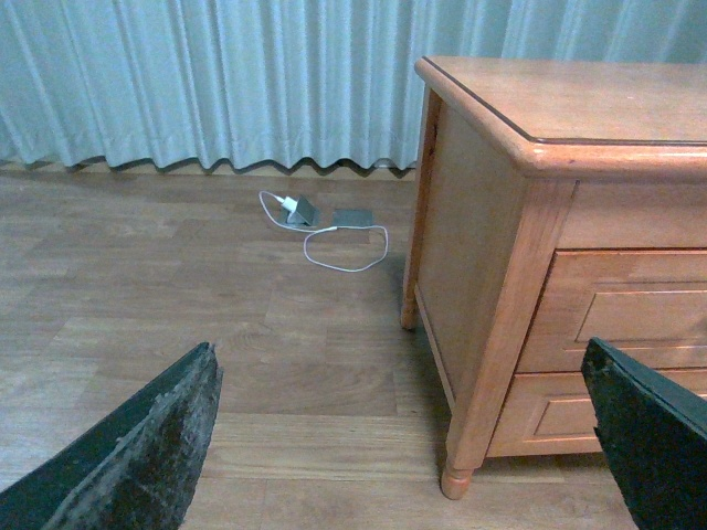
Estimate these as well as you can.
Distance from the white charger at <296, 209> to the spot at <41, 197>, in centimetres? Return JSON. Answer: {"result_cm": 81.7}
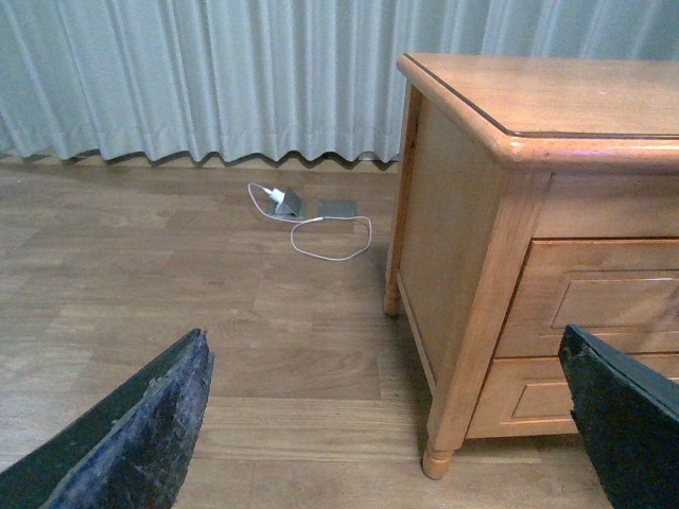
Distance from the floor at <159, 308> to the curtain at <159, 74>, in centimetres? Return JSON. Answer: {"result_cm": 89.8}
